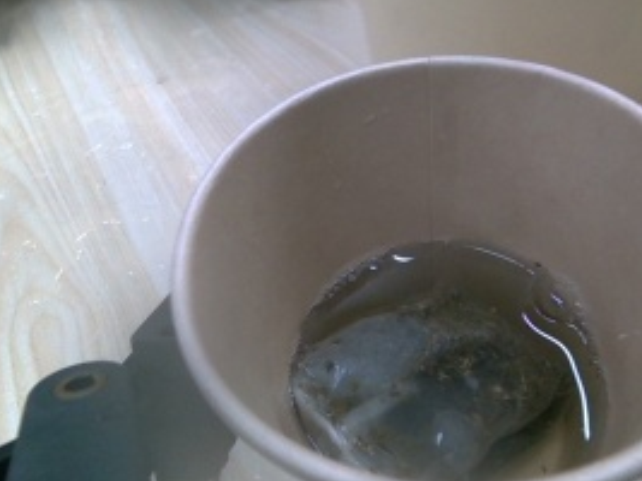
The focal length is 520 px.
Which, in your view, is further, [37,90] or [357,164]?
[37,90]

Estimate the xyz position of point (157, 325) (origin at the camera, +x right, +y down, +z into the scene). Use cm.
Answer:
(-2.3, 1.2, 8.0)

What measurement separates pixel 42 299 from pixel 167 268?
0.137 feet

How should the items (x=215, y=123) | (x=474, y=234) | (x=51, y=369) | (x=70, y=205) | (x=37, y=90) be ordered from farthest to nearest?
(x=37, y=90) → (x=215, y=123) → (x=70, y=205) → (x=51, y=369) → (x=474, y=234)

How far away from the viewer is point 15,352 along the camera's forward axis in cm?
17.4

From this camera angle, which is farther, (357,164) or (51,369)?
(51,369)

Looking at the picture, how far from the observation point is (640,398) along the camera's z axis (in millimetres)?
75

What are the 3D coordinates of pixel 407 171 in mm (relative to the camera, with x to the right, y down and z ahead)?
(18, -14, 106)

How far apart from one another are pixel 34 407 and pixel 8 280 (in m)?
0.149

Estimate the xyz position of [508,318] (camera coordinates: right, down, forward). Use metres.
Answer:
(0.046, 0.019, 0.123)

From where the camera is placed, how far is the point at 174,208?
205 millimetres

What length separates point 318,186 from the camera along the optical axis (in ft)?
0.320

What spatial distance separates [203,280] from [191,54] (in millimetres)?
238

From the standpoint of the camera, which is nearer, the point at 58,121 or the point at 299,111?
the point at 299,111

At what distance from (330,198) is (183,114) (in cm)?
16.4

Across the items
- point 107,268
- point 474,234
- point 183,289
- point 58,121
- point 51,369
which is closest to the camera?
point 183,289

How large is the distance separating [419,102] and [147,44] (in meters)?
0.248

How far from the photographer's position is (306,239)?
0.340 feet

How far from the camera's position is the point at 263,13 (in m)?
0.302

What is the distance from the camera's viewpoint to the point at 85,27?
0.323 m

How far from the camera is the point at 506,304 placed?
0.124 metres

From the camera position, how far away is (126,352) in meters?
0.166

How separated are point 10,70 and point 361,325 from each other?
0.270 metres
